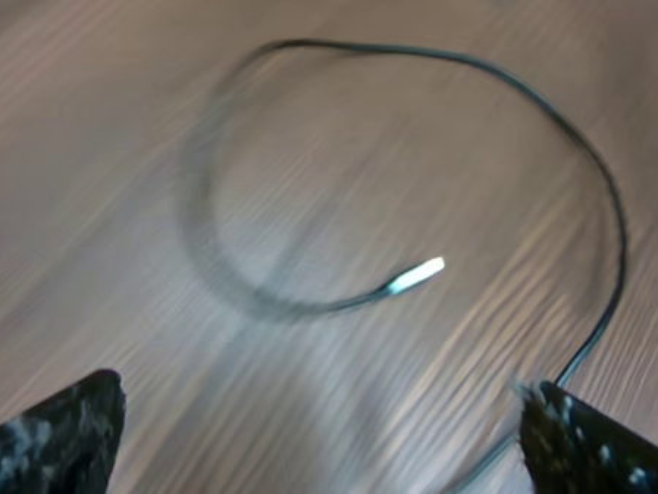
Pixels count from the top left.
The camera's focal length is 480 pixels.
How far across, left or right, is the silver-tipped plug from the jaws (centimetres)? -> 6.1 cm right
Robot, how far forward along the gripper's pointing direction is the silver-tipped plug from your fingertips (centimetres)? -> 19.9 cm
